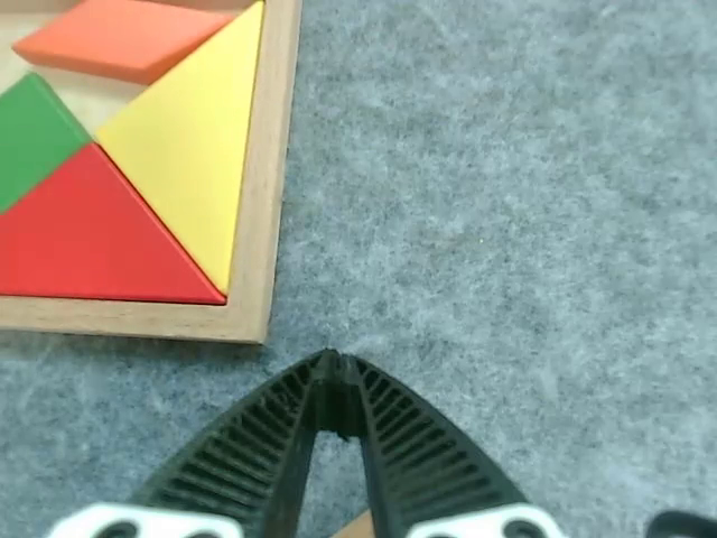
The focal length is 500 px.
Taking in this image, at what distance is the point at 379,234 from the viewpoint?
0.150 metres

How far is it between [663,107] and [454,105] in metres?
0.061

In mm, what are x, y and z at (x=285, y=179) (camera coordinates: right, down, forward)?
(-27, -28, 157)

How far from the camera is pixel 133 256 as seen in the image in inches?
5.73

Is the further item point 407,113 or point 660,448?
point 407,113

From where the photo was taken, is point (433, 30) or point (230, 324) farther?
point (433, 30)

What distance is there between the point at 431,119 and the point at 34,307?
13.0 cm

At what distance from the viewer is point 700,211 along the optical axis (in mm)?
143

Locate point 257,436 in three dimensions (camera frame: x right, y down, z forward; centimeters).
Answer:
(-2.1, 3.1, 9.5)

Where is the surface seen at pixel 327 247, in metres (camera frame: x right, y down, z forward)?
(-0.013, -0.007, 0.150)

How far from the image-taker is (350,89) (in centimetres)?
16.1

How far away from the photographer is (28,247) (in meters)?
0.149

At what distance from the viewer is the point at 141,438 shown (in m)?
0.143

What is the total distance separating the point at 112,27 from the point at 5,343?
0.105 m

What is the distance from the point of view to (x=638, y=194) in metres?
0.145

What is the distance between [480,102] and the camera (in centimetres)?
15.5

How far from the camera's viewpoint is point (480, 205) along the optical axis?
149 mm

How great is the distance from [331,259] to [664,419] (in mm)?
100

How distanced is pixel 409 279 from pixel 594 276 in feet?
0.169
